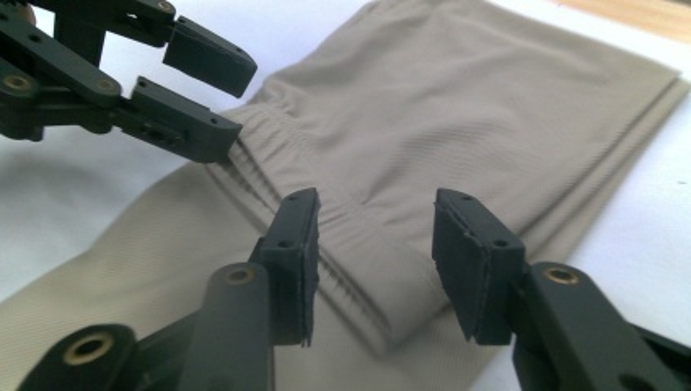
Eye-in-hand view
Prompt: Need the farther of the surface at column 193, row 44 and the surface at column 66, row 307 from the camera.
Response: the surface at column 193, row 44

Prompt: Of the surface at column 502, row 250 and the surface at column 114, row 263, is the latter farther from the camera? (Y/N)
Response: Y

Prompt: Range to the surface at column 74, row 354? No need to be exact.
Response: 2 inches

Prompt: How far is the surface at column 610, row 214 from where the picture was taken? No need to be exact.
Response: 6 inches

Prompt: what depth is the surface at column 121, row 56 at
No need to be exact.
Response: 10 inches

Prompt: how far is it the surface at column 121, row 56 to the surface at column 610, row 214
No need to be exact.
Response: 12 inches

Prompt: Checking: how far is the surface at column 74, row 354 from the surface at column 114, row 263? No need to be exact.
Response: 5 inches

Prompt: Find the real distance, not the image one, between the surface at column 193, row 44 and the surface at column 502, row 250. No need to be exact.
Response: 7 inches

